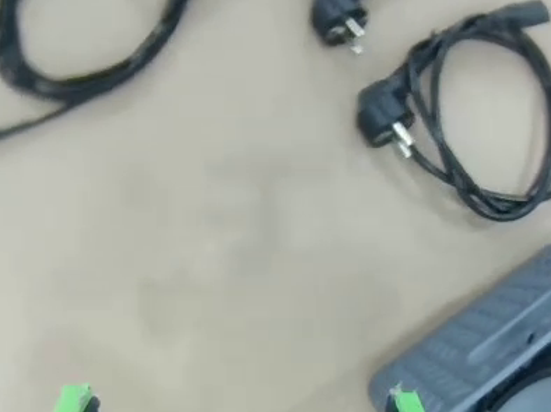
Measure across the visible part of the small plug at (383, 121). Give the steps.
Real span ≈ 3.7 cm
Edges: (360, 130), (412, 112)
Span in the image = √((412 - 360)² + (130 - 112)²) = 55 px
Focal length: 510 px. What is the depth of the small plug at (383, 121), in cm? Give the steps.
Distance from the camera = focal length × real span / span in the image = 510 × 3.7 / 55 = 34.3 cm
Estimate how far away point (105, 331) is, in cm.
34.2
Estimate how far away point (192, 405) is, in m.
0.352
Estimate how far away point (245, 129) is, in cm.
34.0
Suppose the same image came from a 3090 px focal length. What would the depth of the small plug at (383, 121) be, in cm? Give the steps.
Distance from the camera = focal length × real span / span in the image = 3090 × 3.7 / 55 = 207.9 cm
